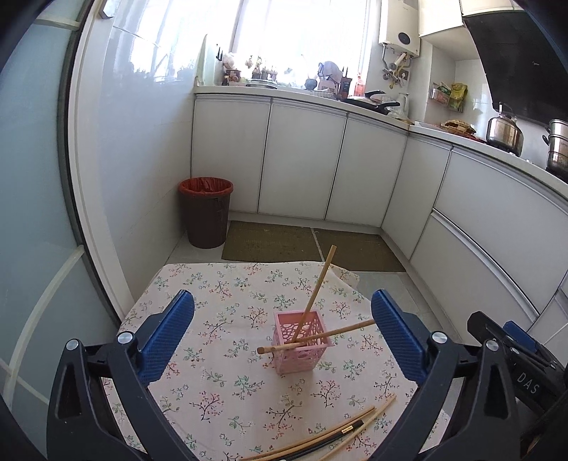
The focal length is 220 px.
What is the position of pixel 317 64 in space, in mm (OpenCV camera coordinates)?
(264, -1355, 1364)

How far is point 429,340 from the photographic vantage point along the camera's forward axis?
63mm

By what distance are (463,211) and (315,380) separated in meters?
0.848

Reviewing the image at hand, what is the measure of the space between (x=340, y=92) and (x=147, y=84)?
4.528 ft

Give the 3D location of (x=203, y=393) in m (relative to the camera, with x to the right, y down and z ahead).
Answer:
(-0.134, 0.266, 0.271)

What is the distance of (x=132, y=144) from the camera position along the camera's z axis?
50.5cm

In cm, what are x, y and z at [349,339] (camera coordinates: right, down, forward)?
(14.0, 23.0, 41.4)

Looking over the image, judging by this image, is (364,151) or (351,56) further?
(351,56)

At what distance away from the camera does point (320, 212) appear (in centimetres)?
130.2

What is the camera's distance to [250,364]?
1.118 ft

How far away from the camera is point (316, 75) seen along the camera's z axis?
1.385 m

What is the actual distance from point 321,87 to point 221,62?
759mm

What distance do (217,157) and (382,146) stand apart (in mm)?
925

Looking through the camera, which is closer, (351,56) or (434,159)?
(434,159)

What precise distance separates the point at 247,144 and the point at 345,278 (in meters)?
0.820

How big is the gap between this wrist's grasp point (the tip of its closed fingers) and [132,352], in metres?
0.093

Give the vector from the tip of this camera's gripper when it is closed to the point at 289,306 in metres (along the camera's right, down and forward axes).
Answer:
(0.011, 0.134, 0.346)

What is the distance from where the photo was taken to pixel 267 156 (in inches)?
43.59

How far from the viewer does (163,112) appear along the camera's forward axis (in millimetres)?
649

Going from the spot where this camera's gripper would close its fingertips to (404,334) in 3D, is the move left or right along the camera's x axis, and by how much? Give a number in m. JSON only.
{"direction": "right", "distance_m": 0.050}

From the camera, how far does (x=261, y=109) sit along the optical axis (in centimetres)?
97.3

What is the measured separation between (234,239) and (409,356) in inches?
44.33

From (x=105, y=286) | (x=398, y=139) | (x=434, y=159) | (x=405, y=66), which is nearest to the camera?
(x=105, y=286)

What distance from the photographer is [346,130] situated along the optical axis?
1048mm

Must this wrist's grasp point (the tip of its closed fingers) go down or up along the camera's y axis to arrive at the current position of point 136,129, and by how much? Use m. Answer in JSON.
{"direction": "up", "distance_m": 0.353}

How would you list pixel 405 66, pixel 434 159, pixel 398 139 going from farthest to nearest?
pixel 405 66 → pixel 398 139 → pixel 434 159
